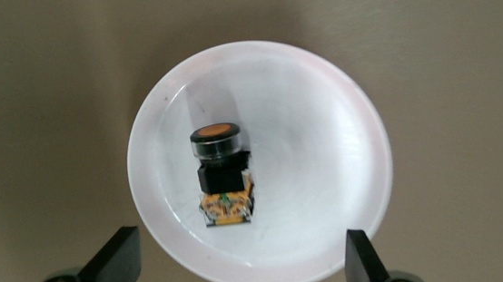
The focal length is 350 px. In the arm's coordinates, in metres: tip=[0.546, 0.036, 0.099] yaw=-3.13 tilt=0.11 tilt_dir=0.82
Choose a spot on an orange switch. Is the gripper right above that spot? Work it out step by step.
Orange switch: at (219, 177)
Going straight down, the gripper lands at: (263, 166)
Gap right in the picture ~ -0.027 m
Gap up in the picture ~ 0.002 m
Picture right, in the arm's axes = (cos(yaw), sin(yaw)) = (cos(-3.13), sin(-3.13)) = (-1.000, -0.012)
Picture up, in the arm's axes = (-sin(yaw), cos(yaw)) = (0.012, -1.000)
Move = gap right * picture right + gap up * picture up = -0.027 * (-1.000, -0.012) + 0.002 * (0.012, -1.000) = (0.027, -0.002) m
Goal = tip + move = (0.546, 0.036) + (0.027, -0.002) = (0.573, 0.034) m
Distance to move = sqrt(0.027**2 + (-0.002)**2) = 0.027 m
Lined up (within 0.02 m)? 0.027 >= 0.02, so no
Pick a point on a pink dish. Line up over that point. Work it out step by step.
Pink dish: at (339, 163)
Going straight down, the gripper lands at: (263, 166)
Gap right in the picture ~ 0.055 m
Gap up in the picture ~ 0.003 m
Picture right, in the arm's axes = (cos(yaw), sin(yaw)) = (cos(-3.13), sin(-3.13)) = (-1.000, -0.012)
Picture up, in the arm's axes = (-sin(yaw), cos(yaw)) = (0.012, -1.000)
Move = gap right * picture right + gap up * picture up = 0.055 * (-1.000, -0.012) + 0.003 * (0.012, -1.000) = (-0.055, -0.004) m
Goal = tip + move = (0.546, 0.036) + (-0.055, -0.004) = (0.491, 0.032) m
Distance to move = sqrt((-0.055)**2 + (-0.004)**2) = 0.055 m
Lined up already (within 0.02 m)? 0.055 >= 0.02, so no
